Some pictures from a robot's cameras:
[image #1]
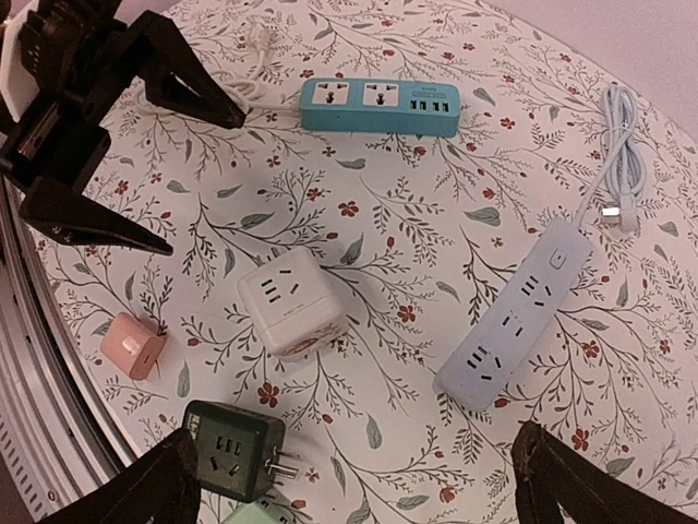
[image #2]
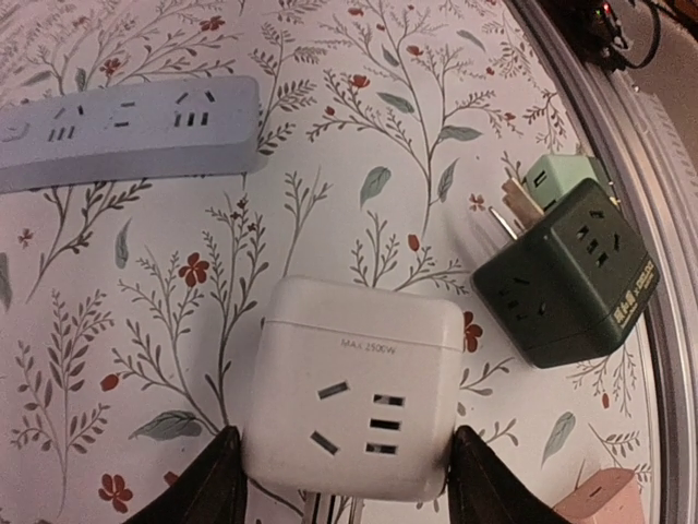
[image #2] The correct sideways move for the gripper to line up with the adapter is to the right.
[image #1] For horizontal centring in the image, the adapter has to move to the left.
